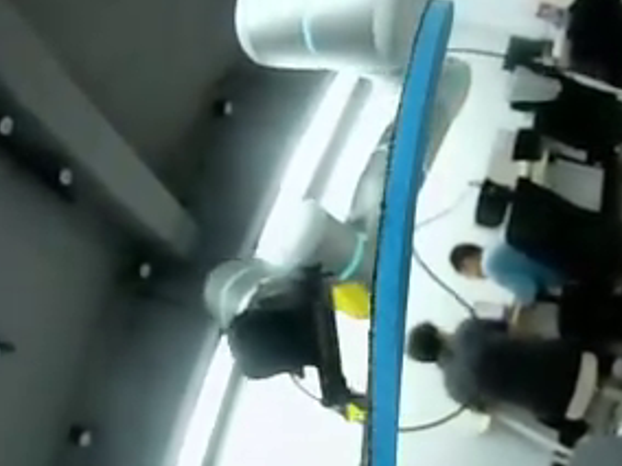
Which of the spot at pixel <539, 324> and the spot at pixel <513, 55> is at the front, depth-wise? The spot at pixel <539, 324> is closer to the camera.
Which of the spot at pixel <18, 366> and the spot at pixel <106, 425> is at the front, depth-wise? The spot at pixel <18, 366> is closer to the camera.
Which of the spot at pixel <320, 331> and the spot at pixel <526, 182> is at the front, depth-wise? The spot at pixel <320, 331> is closer to the camera.
